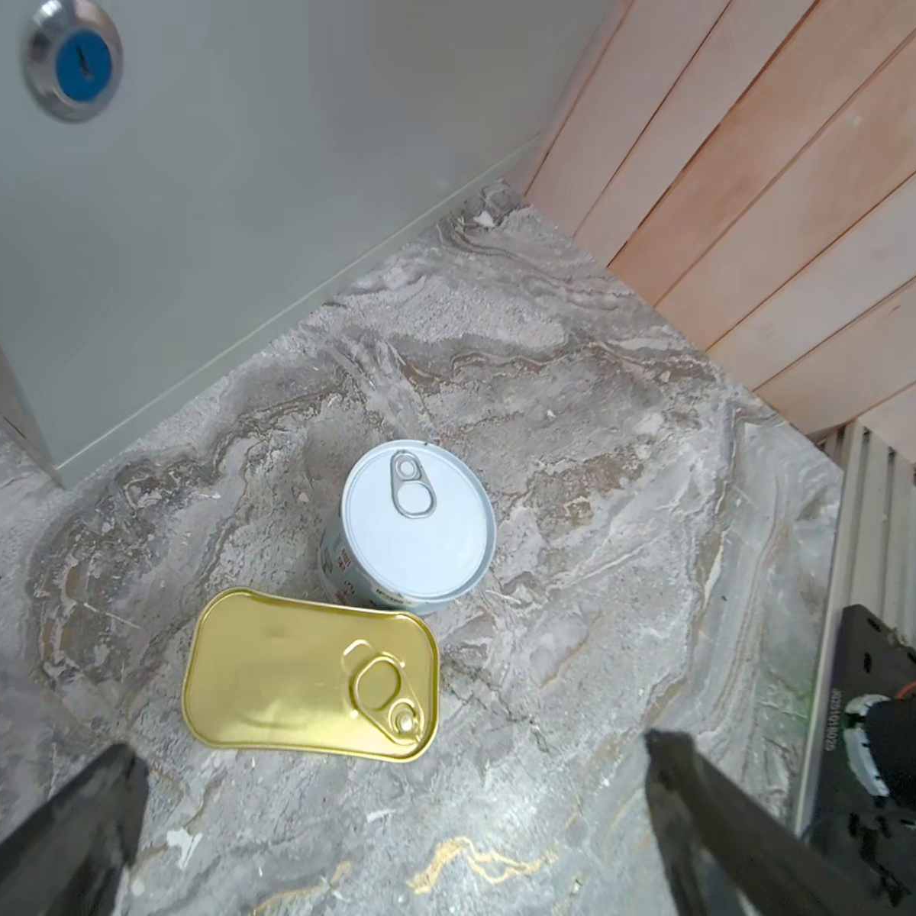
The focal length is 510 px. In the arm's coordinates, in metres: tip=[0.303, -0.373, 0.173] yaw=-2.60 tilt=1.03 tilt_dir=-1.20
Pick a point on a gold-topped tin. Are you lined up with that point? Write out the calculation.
Gold-topped tin: at (307, 675)
Where the gripper would land if lowered vertically: (282, 787)
Gap right in the picture ≈ 0.000 m
Gap up in the picture ≈ 0.035 m
Picture right, in the arm's axes = (cos(yaw), sin(yaw)) = (cos(-2.60), sin(-2.60)) = (-0.857, -0.516)
Picture up, in the arm's axes = (-sin(yaw), cos(yaw)) = (0.516, -0.857)
Move = gap right × picture right + gap up × picture up = 0.000 × (-0.857, -0.516) + 0.035 × (0.516, -0.857) = (0.018, -0.030) m
New position = tip + move = (0.303, -0.373) + (0.018, -0.030) = (0.321, -0.403) m
Length of the move = √(0.018² + (-0.030)²) = 0.035 m
Lined up (within 0.02 m)? 0.035 ≥ 0.02, so no
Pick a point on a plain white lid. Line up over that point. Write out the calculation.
Plain white lid: at (424, 558)
Where the gripper would land if lowered vertically: (282, 787)
Gap right in the picture ≈ 0.046 m
Gap up in the picture ≈ 0.082 m
Picture right, in the arm's axes = (cos(yaw), sin(yaw)) = (cos(-2.60), sin(-2.60)) = (-0.857, -0.516)
Picture up, in the arm's axes = (-sin(yaw), cos(yaw)) = (0.516, -0.857)
Move = gap right × picture right + gap up × picture up = 0.046 × (-0.857, -0.516) + 0.082 × (0.516, -0.857) = (0.003, -0.094) m
New position = tip + move = (0.303, -0.373) + (0.003, -0.094) = (0.306, -0.467) m
Length of the move = √(0.003² + (-0.094)²) = 0.094 m
Lined up before the move (within 0.02 m)? 0.094 ≥ 0.02, so no
